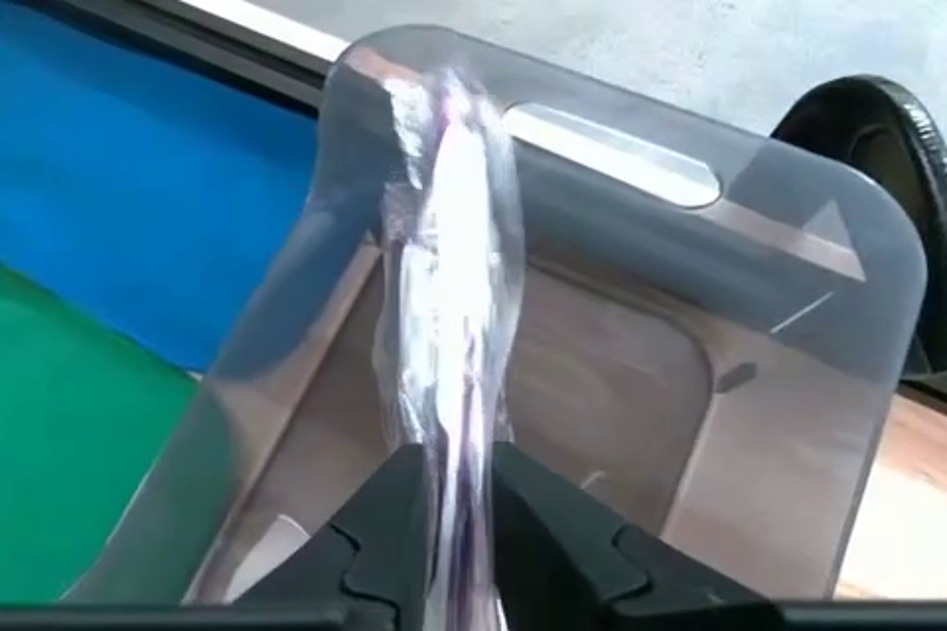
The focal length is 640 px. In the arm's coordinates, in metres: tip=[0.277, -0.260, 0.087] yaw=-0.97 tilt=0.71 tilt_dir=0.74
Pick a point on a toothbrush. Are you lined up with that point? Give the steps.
Toothbrush: at (446, 296)
Where the gripper would land if lowered straight down: (464, 461)
Gap right in the picture ≈ -0.001 m
Gap up in the picture ≈ 0.029 m
Picture right, in the arm's axes = (cos(yaw), sin(yaw)) = (cos(-0.97), sin(-0.97)) = (0.565, -0.825)
Picture up, in the arm's axes = (-sin(yaw), cos(yaw)) = (0.825, 0.565)
Move = gap right · picture right + gap up · picture up = -0.001 · (0.565, -0.825) + 0.029 · (0.825, 0.565) = (0.023, 0.017) m
New position = tip + move = (0.277, -0.260) + (0.023, 0.017) = (0.300, -0.243) m
Length of the move = √(0.023² + 0.017²) = 0.029 m
Lined up (within 0.02 m)? 0.029 ≥ 0.02, so no
